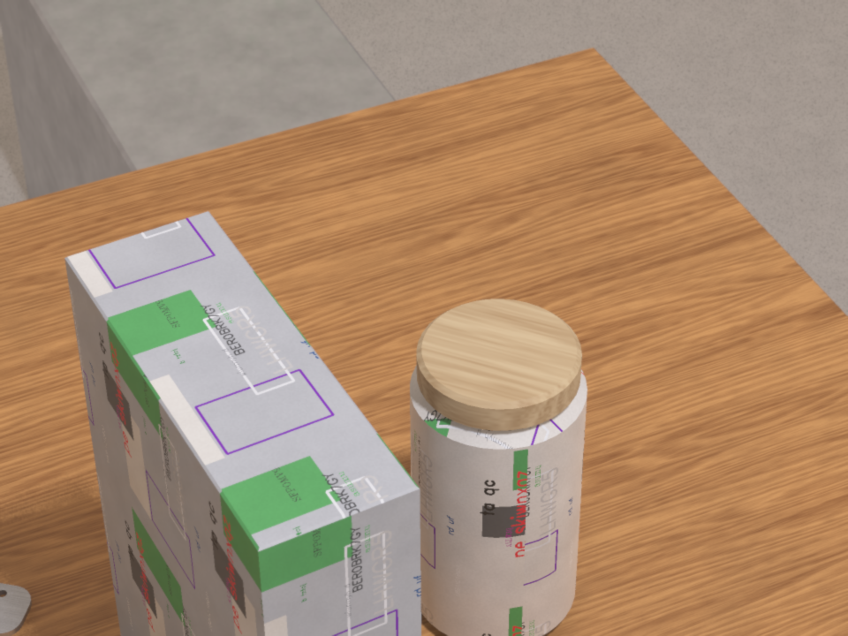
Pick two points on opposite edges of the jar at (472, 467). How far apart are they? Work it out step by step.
Real size ≈ 6.8 cm
Edge pixels: (411, 467), (582, 467)
Apparent size = 582 − 411 = 171 px
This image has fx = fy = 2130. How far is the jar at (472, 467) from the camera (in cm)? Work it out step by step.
Depth = focal length × real size ÷ apparent size = 2130 × 6.8 ÷ 171 = 84.7 cm
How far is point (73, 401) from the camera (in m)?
1.004
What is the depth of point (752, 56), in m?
2.863
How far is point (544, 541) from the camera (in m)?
0.847
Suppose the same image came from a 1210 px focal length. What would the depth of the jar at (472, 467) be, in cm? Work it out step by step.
Depth = focal length × real size ÷ apparent size = 1210 × 6.8 ÷ 171 = 48.1 cm
